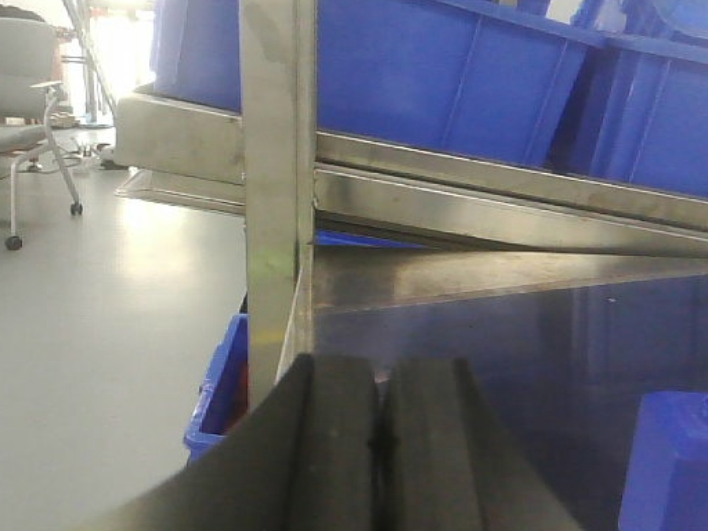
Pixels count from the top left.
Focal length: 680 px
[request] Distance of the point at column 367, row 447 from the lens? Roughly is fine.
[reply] 3 in.
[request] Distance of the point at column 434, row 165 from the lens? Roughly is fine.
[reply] 26 in.
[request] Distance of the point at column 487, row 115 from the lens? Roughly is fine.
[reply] 29 in.
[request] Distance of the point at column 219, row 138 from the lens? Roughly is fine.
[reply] 25 in.
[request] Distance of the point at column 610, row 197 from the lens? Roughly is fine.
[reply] 27 in.
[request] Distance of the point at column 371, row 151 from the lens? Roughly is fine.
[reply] 26 in.
